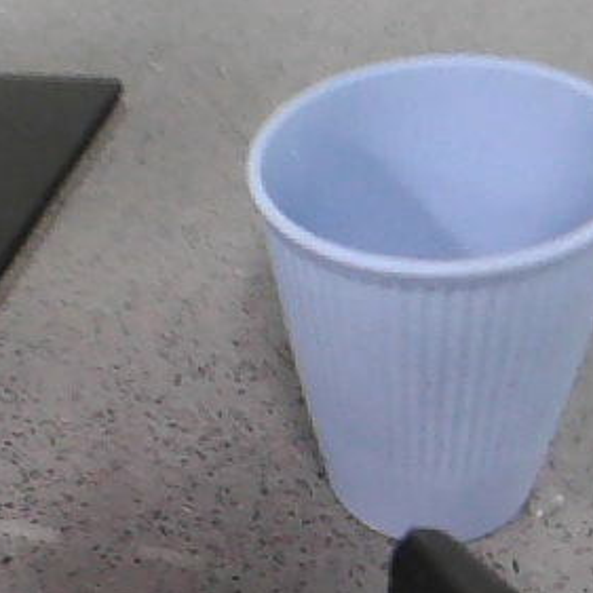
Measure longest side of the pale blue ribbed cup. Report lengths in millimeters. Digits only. 115
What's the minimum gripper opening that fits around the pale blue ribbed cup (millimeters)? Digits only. 73
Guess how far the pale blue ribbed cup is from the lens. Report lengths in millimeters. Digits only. 269
